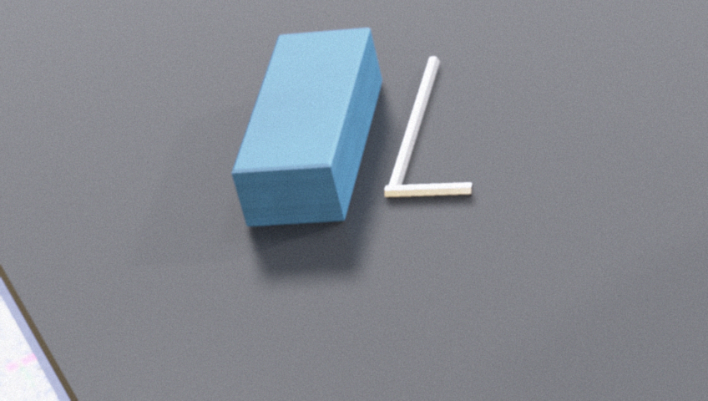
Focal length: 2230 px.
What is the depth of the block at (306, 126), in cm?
78.1
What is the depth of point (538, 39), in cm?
80.5
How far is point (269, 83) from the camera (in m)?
0.773
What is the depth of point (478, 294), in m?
0.695
